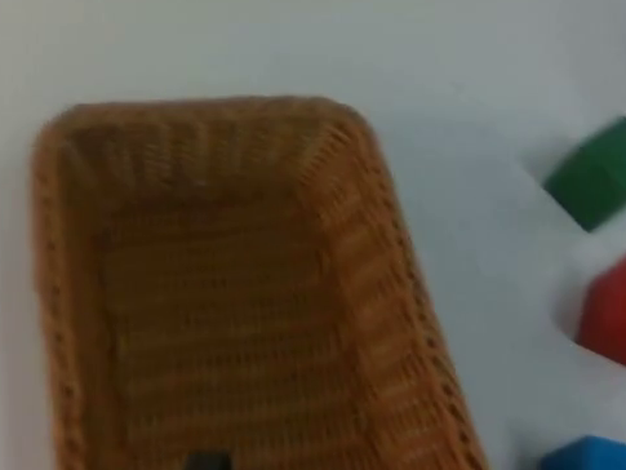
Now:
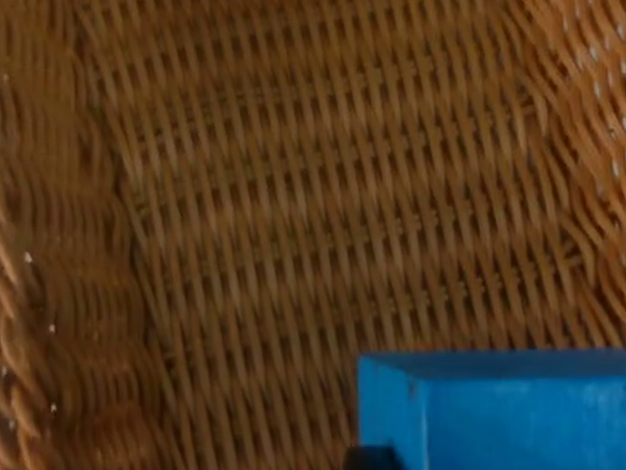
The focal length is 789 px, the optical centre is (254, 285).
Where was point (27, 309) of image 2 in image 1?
[83, 411]
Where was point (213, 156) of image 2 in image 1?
[168, 343]
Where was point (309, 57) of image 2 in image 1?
[224, 295]
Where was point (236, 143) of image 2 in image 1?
[181, 338]
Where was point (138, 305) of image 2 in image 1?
[120, 422]
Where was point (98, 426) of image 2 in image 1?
out of view
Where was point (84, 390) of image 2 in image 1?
[101, 459]
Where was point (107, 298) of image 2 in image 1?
[109, 415]
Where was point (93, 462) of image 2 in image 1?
out of view
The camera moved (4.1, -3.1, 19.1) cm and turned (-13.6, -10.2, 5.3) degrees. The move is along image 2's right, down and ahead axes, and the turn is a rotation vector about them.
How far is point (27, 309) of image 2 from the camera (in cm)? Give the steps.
In image 1: (83, 411)
Lens distortion: small
Corrected for the turn = (83, 411) rotated by (13.6, 10.2, -5.3) degrees = (231, 230)
Shift in x = 231 − 27 = 204 px
Pixels from centre = 231 − 254 = -23 px
Depth = (focal length × move right − pixels from centre × move ahead) ÷ shift = (789 × 4.1 − (-23) × 19.1) ÷ 204 = (3234.9 − (-439.3)) ÷ 204 = 3674.2 ÷ 204 = 18.0 cm
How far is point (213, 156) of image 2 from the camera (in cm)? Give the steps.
In image 1: (168, 343)
Lens distortion: small
Corrected for the turn = (168, 343) rotated by (13.6, 10.2, -5.3) degrees = (306, 156)
Shift in x = 306 − 213 = 93 px
Pixels from centre = 306 − 254 = 52 px
Depth = (focal length × move right − pixels from centre × move ahead) ÷ shift = (789 × 4.1 − 52 × 19.1) ÷ 93 = (3234.9 − 993.2) ÷ 93 = 2241.7 ÷ 93 = 24.1 cm
